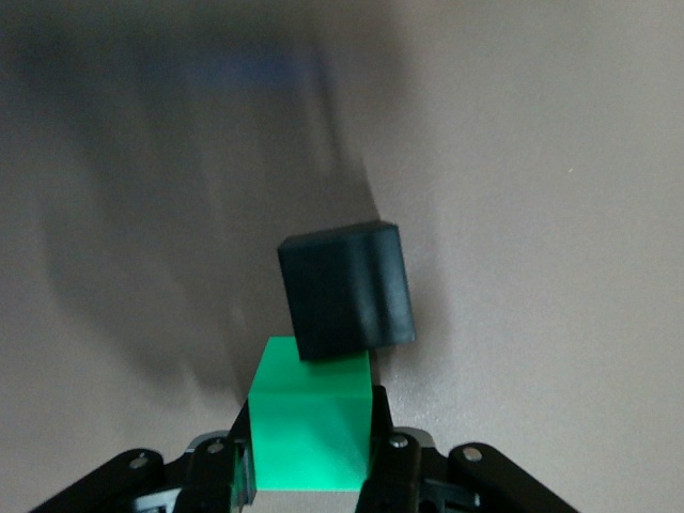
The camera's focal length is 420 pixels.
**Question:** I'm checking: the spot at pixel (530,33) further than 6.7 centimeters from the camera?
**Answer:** yes

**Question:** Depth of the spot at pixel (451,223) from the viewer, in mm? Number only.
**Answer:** 150

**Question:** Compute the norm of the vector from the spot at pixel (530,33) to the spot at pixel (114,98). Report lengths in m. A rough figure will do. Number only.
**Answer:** 0.15

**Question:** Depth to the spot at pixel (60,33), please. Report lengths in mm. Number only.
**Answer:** 137

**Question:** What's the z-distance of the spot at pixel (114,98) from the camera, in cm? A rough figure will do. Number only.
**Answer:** 14

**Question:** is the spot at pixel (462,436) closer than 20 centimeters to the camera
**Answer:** yes

